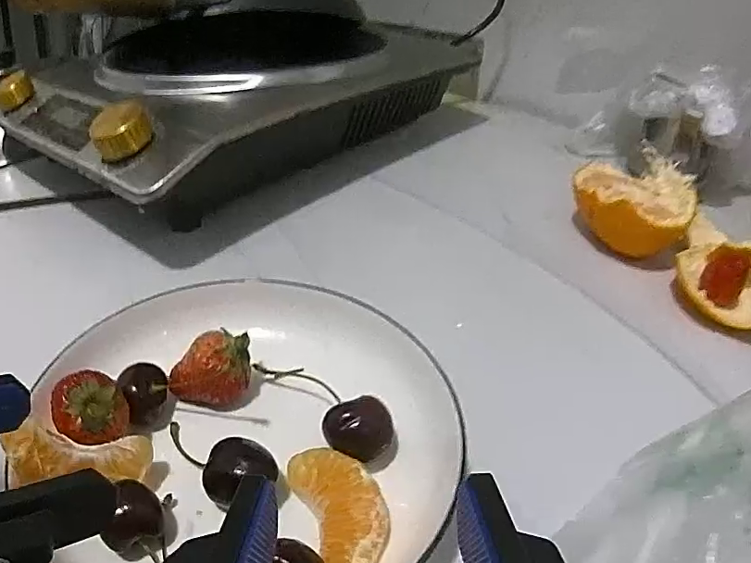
If the image were rotated by 180 degrees, would the strawberry near (88,407) lie to the left or right of the dark cherry near (361,429)? Right
From the camera's view, is the claim 'the strawberry near (88,407) is not left of the dark cherry near (361,429)' mistaken? Yes
